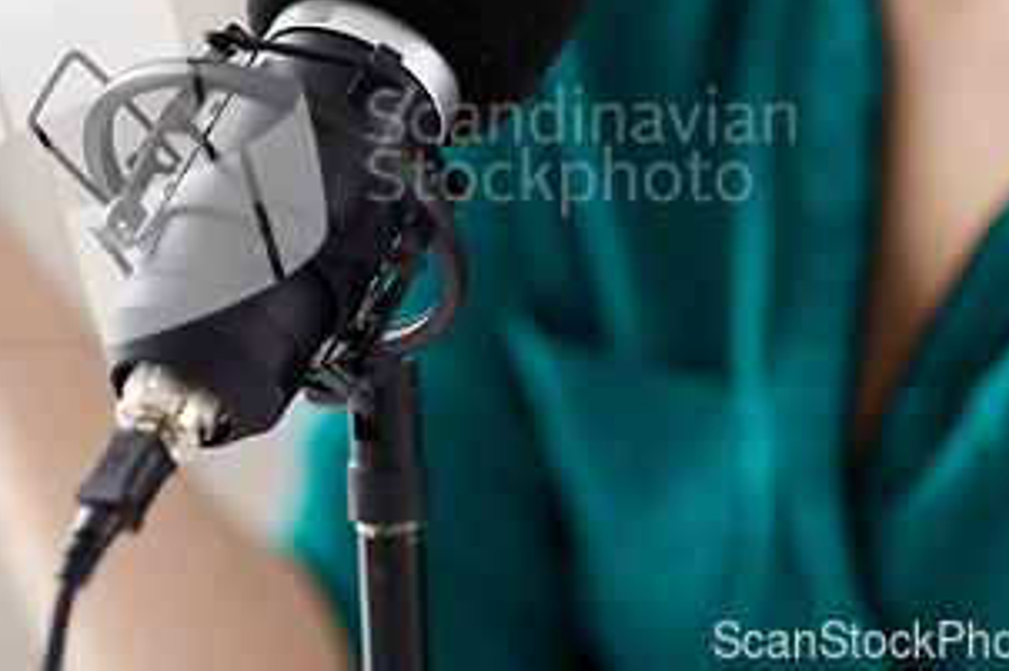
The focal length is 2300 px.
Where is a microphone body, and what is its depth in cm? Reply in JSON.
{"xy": [352, 205], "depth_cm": 47.3}
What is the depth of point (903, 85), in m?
0.77
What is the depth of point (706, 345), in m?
0.78
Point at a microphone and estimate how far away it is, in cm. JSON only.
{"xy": [382, 88], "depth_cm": 48.9}
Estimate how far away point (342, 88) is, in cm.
48.4
